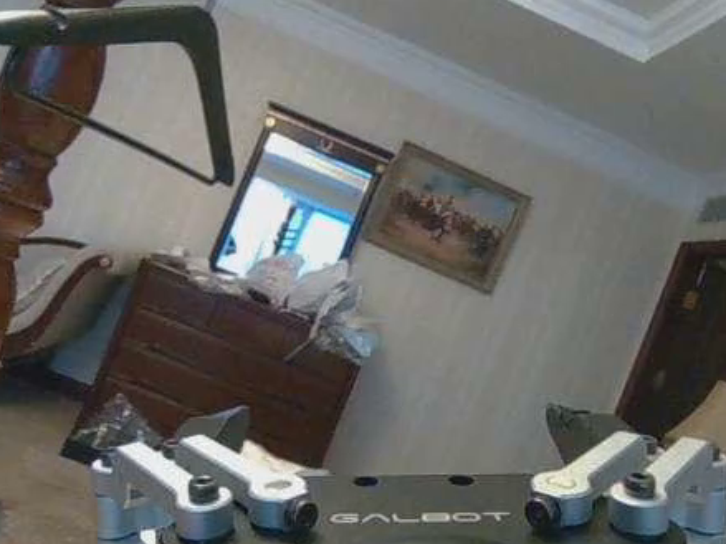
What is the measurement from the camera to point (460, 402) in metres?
3.742

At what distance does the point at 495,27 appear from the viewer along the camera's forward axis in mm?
3026

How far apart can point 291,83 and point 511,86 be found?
1.231 metres

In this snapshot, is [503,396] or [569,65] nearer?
[569,65]

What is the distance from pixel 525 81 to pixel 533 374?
1.653m

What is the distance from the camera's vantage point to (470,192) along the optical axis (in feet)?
12.240

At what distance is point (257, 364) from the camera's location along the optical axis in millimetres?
3123

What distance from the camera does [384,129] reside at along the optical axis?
3.676m

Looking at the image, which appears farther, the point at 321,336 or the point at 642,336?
the point at 642,336

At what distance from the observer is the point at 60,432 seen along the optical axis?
2968 mm

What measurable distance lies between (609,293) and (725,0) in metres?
1.913

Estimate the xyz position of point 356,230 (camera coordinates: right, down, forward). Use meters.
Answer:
(-0.036, -0.230, 3.628)

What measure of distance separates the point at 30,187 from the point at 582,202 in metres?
3.606

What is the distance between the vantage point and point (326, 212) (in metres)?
3.608

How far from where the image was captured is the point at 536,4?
273.0 centimetres

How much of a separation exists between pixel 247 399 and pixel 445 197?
1.574 metres

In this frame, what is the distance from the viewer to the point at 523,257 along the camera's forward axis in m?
3.777

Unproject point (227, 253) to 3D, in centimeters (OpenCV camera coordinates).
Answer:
(-73.5, -9.9, 354.2)

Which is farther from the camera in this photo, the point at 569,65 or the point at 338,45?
the point at 338,45

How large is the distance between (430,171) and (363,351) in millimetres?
1171

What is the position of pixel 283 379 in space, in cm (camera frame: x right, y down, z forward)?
(-38.0, 51.6, 313.5)
